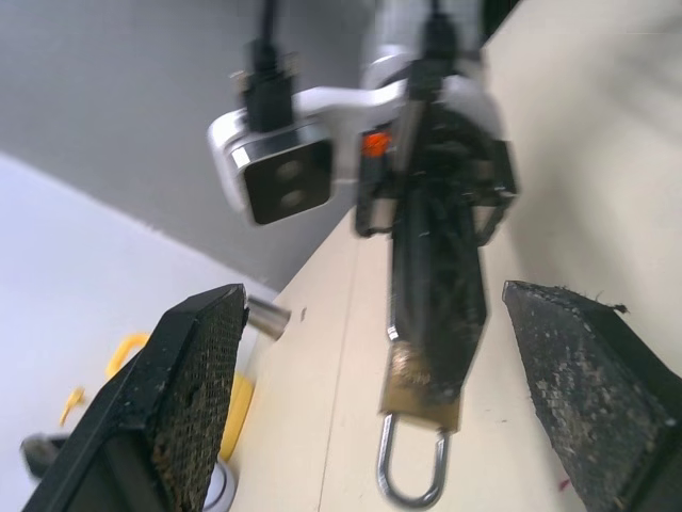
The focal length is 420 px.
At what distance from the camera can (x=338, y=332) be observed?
46.0cm

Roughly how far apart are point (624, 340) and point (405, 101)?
0.321 ft

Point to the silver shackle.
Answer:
(410, 467)

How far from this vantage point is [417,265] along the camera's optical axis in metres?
0.13

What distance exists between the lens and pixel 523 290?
0.312 feet

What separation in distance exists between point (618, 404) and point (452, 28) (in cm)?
16.7

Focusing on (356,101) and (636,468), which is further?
(356,101)

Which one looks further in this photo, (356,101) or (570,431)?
(356,101)

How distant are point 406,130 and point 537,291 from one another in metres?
0.07

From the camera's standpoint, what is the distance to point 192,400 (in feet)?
0.22

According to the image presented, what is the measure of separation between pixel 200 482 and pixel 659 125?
0.26 metres

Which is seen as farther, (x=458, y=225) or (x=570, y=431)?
(x=458, y=225)

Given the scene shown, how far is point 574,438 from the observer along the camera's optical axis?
0.07m

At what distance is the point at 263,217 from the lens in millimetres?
172

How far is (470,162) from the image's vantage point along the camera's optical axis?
0.506 feet

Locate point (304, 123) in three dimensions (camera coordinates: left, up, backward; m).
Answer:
(0.014, 0.051, -0.159)

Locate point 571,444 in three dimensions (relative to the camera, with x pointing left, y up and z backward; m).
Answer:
(-0.041, -0.033, -0.074)

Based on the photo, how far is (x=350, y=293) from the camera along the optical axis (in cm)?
48.2
